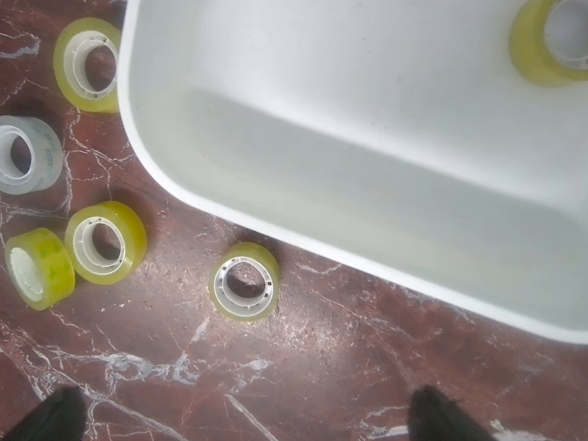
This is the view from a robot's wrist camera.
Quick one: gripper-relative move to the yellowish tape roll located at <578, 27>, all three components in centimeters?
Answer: right 16.0 cm, then up 8.5 cm, then forward 12.4 cm
